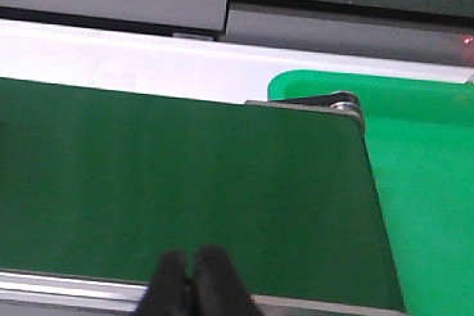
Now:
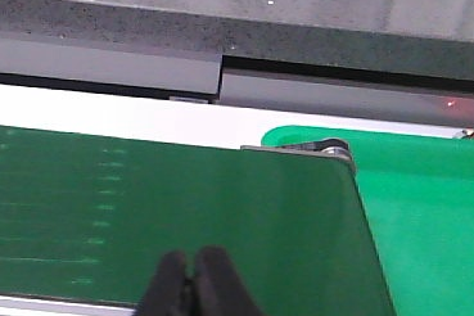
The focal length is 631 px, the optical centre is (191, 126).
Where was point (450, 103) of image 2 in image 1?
[468, 41]
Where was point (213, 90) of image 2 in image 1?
[219, 26]
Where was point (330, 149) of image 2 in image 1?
[340, 104]
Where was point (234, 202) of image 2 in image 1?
[239, 166]
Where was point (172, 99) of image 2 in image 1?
[176, 36]
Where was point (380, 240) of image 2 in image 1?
[388, 194]
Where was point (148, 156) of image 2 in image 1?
[149, 113]
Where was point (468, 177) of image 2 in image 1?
out of view
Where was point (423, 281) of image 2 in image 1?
[429, 239]
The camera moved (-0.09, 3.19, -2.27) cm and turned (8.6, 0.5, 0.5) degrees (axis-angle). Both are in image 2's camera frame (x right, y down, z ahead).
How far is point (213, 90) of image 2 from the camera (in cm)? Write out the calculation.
In image 1: (219, 26)
Lens distortion: small
Without the rotation = (219, 26) rotated by (-8.6, -0.5, -0.5) degrees = (213, 121)
Shift in y = 121 - 90 = 31 px
Pixels from centre = 121 - 126 = -5 px
Depth = (focal length * move down - pixels from centre * move ahead) / shift = (631 * 3.19 - (-5) * (-2.27)) / 31 = (2012.89 - 11.35) / 31 = 2001.54 / 31 = 64.6 cm
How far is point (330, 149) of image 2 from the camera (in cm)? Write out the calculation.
In image 1: (340, 104)
Lens distortion: small
Without the rotation = (340, 104) rotated by (-8.6, -0.5, -0.5) degrees = (335, 198)
Shift in y = 198 - 149 = 49 px
Pixels from centre = 198 - 126 = 72 px
Depth = (focal length * move down - pixels from centre * move ahead) / shift = (631 * 3.19 - 72 * (-2.27)) / 49 = (2012.89 - (-163.44)) / 49 = 2176.33 / 49 = 44.4 cm
